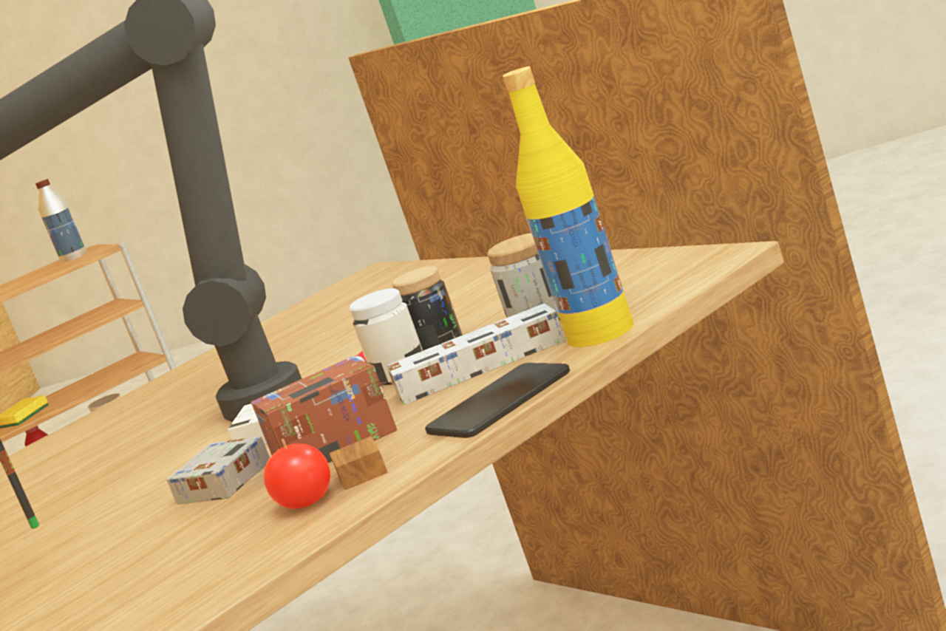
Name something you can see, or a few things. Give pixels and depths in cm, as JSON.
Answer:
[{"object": "jar", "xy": [429, 306], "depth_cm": 166.8}]

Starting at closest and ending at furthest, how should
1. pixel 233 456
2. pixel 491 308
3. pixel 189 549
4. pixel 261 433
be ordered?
pixel 189 549 < pixel 233 456 < pixel 261 433 < pixel 491 308

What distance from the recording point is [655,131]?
6.127 ft

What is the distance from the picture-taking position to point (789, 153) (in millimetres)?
1726

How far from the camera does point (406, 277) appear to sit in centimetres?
169.0

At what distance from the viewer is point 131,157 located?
16.257 ft

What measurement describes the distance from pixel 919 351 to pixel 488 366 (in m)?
1.630

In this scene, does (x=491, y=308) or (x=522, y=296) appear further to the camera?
(x=491, y=308)

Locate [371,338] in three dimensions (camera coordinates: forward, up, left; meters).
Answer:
(1.615, -0.026, 0.116)

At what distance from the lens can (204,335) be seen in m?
1.663

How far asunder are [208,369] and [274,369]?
0.308 meters

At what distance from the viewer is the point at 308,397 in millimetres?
1436

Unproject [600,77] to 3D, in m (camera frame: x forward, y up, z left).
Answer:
(1.896, 0.318, -0.170)

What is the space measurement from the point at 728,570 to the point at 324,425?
91.4cm

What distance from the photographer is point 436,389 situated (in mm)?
1554

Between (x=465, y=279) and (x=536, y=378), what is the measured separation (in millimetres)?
541

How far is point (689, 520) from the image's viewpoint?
214.9cm

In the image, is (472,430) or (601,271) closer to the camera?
(472,430)
